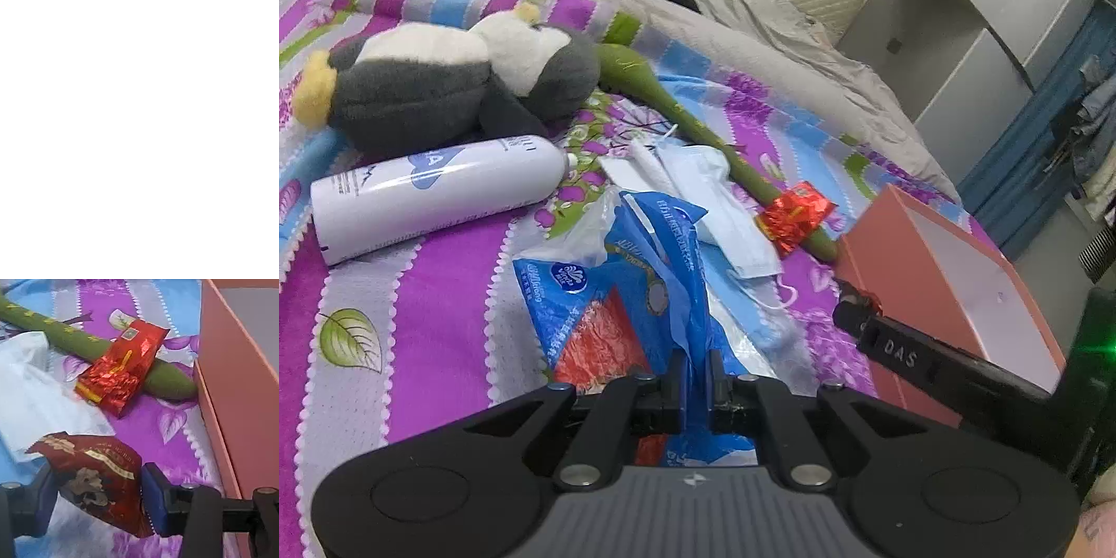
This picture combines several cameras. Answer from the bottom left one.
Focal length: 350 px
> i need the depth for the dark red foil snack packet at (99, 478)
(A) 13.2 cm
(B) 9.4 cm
A
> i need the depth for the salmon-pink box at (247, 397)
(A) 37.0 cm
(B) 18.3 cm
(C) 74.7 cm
B
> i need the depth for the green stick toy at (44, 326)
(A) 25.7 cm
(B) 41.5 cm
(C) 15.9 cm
B
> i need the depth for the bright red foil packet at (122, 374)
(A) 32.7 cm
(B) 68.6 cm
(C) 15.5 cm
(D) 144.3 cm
A
